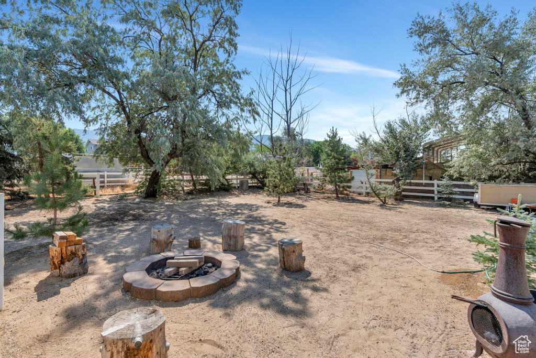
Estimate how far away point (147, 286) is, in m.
2.898
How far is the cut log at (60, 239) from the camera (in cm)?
335.5
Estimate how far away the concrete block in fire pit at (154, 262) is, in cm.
369.1
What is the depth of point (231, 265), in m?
3.602
